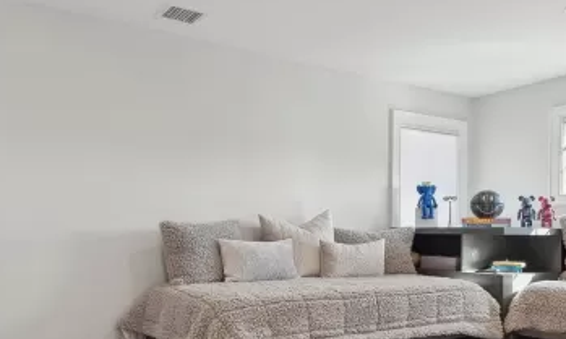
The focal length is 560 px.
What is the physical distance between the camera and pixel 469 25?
3.54 meters

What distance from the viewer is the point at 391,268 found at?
4099mm

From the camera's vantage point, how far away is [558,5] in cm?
323

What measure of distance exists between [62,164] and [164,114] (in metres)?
0.73

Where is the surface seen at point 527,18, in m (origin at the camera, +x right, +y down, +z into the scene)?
(1.48, -0.89, 3.41)

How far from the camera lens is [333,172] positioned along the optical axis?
4449 mm

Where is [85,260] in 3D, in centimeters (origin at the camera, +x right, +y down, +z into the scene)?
(-119, 56, 336)

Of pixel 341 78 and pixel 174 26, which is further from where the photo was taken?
pixel 341 78

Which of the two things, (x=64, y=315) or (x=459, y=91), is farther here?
(x=459, y=91)

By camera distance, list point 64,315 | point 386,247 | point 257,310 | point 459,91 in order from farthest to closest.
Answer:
1. point 459,91
2. point 386,247
3. point 64,315
4. point 257,310

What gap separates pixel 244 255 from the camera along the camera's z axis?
3.43 m

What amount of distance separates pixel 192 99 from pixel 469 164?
2.77 metres

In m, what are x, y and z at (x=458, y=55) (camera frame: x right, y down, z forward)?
(1.28, -0.81, 4.11)

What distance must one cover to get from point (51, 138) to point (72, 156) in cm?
15

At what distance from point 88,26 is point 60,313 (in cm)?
173

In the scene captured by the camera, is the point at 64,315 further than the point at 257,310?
Yes

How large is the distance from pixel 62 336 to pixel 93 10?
6.34 ft

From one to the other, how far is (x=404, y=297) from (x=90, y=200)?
1.98 metres

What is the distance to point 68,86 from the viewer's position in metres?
3.43

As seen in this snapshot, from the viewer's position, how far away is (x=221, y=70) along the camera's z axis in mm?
3996

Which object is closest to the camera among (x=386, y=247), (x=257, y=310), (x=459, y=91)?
(x=257, y=310)

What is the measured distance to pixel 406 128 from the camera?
492 centimetres

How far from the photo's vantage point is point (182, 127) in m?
3.80
